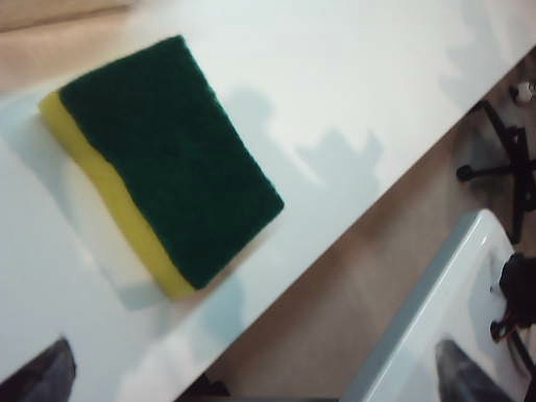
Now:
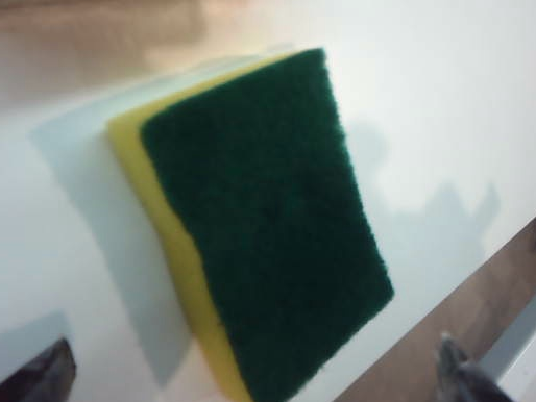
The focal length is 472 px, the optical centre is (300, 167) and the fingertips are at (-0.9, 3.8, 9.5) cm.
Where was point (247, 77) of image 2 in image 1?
[129, 57]
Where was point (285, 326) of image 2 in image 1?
[199, 226]
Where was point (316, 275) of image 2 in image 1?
[216, 191]
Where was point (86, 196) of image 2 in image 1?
[32, 157]
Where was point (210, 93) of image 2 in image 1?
[103, 68]
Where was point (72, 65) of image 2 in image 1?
[7, 74]
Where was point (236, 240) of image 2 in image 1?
[147, 167]
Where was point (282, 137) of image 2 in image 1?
[164, 96]
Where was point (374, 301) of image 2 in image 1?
[269, 209]
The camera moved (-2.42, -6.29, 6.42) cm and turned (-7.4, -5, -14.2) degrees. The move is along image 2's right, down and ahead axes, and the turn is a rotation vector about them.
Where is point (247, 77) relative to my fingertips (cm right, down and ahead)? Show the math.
Match in image 1: (129, 57)
Lens distortion: small
With the camera's turn undone = (129, 57) rotated by (7.4, 5, 14.2) degrees = (207, -40)
Parallax in y = -40 - 77 = -117 px
Pixels from centre = -40 - 167 = -207 px
Depth = (focal length * move down - pixels from centre * move ahead) / parallax = (472 * (-6.29) - (-207) * 6.42) / (-117) = (-2968.88 - (-1328.94)) / (-117) = -1639.94 / (-117) = 14.0 cm
Right of the camera = (x - centre x) * depth / focal length = (247 - 300) * 14.0 / 472 = -1.6 cm
Down from the camera = (y - centre y) * depth / focal length = (77 - 167) * 14.0 / 472 = -2.7 cm
Offset = (right, down, depth) - fingertips = (-1.6, -2.7, 14.0) - (-0.9, 3.8, 9.5) = (-0.7, -6.5, 4.5) cm
If I closed now, would that point be between the fingertips? no
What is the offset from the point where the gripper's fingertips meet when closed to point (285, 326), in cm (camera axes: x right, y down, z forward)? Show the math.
Match in image 1: (199, 226)
Lens distortion: small
With the camera's turn undone = (199, 226) rotated by (7.4, 5, 14.2) degrees = (238, 144)
Parallax in y = 144 - 326 = -182 px
Pixels from centre = 144 - 167 = -23 px
Depth = (focal length * move down - pixels from centre * move ahead) / parallax = (472 * (-6.29) - (-23) * 6.42) / (-182) = (-2968.88 - (-147.66)) / (-182) = -2821.22 / (-182) = 15.5 cm
Right of the camera = (x - centre x) * depth / focal length = (285 - 300) * 15.5 / 472 = -0.5 cm
Down from the camera = (y - centre y) * depth / focal length = (326 - 167) * 15.5 / 472 = 5.2 cm
Offset = (right, down, depth) - fingertips = (-0.5, 5.2, 15.5) - (-0.9, 3.8, 9.5) = (0.4, 1.4, 6.0) cm
If I closed now, would that point be between the fingertips? no
